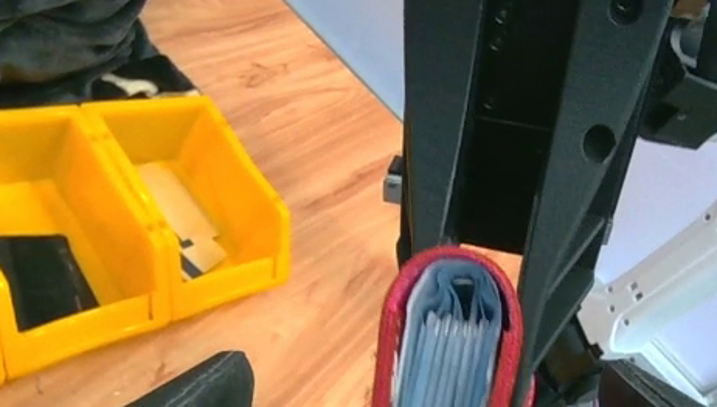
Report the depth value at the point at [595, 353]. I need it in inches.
24 inches.

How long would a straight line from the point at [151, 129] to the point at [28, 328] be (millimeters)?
203 millimeters.

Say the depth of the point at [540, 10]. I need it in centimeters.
18 centimeters.

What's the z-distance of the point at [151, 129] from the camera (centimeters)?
61 centimeters.

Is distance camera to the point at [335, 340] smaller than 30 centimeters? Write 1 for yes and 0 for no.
0

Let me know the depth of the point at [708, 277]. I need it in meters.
0.52 meters.

